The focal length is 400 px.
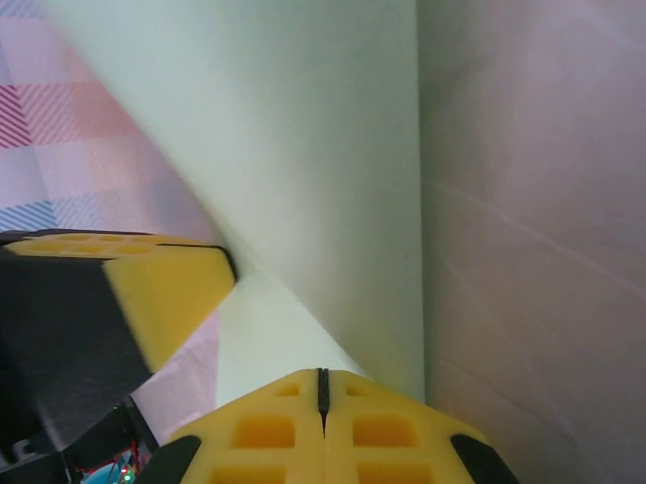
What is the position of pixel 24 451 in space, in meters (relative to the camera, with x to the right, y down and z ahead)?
(-0.086, 0.061, 0.115)

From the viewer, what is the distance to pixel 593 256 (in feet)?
0.169

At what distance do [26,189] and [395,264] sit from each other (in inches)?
28.08

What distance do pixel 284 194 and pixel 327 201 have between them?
17 mm

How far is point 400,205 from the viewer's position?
0.243 feet

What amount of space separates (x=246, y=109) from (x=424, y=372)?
0.258ft

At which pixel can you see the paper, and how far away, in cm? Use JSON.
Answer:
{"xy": [303, 131], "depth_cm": 9.0}

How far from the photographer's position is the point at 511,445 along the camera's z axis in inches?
2.75

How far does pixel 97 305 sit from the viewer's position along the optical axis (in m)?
0.106

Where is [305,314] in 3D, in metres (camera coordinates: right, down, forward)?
(-0.004, 0.020, 0.111)

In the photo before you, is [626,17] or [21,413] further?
[21,413]

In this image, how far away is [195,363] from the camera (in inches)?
8.46

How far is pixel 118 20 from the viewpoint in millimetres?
161

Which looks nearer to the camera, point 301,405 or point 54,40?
point 301,405

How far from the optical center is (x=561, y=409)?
0.061 metres

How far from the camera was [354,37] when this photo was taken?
7.2 cm

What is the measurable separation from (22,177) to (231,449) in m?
0.712

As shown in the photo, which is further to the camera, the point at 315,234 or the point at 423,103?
the point at 315,234
